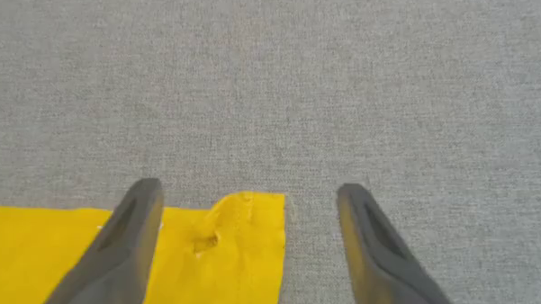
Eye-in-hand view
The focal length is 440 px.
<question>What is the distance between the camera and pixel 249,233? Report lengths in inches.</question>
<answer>It's 7.1 in away.</answer>
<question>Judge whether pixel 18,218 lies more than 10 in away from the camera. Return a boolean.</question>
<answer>false</answer>
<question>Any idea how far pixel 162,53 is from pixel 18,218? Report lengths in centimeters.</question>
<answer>Approximately 11.0 cm.</answer>
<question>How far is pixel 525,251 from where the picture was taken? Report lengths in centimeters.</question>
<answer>Close to 18.8 cm.</answer>
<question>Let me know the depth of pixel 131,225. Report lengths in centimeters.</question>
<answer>About 9.2 cm.</answer>
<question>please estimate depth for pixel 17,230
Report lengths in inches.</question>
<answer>Estimated at 7.3 in.</answer>
